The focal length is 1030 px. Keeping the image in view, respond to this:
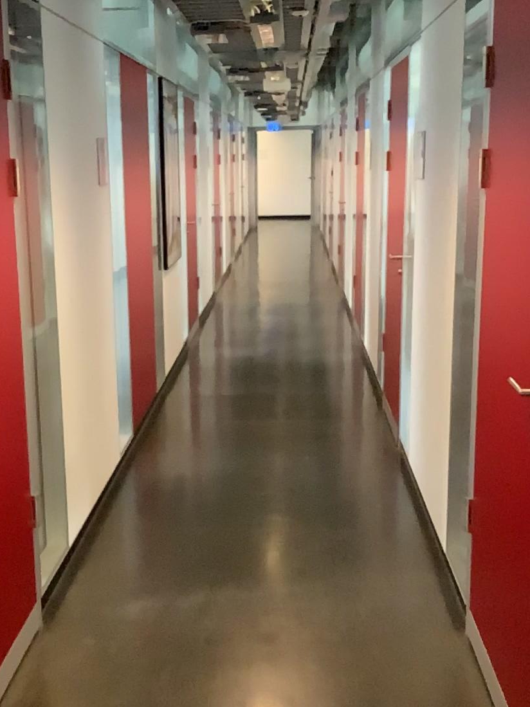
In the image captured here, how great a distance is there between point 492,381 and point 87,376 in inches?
85.1

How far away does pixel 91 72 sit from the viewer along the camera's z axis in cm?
467

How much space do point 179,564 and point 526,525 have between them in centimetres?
184

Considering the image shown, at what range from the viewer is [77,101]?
4420 mm

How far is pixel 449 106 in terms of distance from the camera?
386 centimetres

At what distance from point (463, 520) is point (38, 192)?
1.86 metres

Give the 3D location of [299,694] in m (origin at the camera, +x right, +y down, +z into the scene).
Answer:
(0.11, 1.05, 3.15)

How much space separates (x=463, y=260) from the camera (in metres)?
3.71

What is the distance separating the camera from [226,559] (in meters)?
4.22

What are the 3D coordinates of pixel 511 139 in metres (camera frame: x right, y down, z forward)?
(0.64, -0.55, 2.72)

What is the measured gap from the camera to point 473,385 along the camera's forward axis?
352 centimetres

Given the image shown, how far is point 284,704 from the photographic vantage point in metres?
3.09

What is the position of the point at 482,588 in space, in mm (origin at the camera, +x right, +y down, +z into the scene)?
(639, 692, 3058)

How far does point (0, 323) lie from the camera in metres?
3.22

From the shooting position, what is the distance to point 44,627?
358cm
